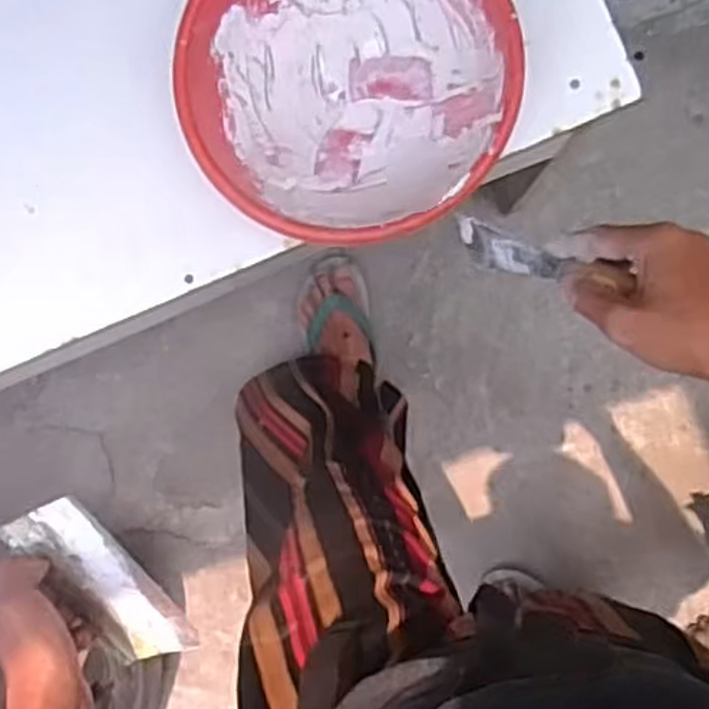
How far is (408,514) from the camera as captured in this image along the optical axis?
2.497ft

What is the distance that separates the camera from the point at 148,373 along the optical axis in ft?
4.13

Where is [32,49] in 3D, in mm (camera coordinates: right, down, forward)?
(-272, -258, 765)

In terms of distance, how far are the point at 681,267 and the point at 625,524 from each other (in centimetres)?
88.1

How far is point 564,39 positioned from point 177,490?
0.81 m

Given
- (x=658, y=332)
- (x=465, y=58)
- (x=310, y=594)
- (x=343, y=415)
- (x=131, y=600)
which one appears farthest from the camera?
(x=343, y=415)

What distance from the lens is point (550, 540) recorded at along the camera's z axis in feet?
4.11

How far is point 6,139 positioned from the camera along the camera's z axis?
763mm

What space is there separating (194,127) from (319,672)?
40.0cm

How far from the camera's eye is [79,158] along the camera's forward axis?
0.77 m

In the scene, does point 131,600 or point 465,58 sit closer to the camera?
point 131,600

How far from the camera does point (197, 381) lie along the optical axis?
1265mm

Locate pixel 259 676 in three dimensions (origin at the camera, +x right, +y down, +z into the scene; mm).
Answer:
(-61, 207, 593)

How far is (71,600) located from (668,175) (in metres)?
0.99

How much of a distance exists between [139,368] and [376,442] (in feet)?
1.59

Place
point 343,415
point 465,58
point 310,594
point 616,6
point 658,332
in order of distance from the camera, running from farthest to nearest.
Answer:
point 616,6
point 343,415
point 465,58
point 310,594
point 658,332

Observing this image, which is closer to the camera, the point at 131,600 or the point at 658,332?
the point at 658,332

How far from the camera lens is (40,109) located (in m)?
0.76

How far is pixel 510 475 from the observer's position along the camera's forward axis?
4.115 feet

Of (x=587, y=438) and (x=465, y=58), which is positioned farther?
(x=587, y=438)

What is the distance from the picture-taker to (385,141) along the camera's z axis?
0.76 m

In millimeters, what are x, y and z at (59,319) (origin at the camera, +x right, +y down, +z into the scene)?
(-252, -30, 778)

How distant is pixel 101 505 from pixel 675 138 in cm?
92.8
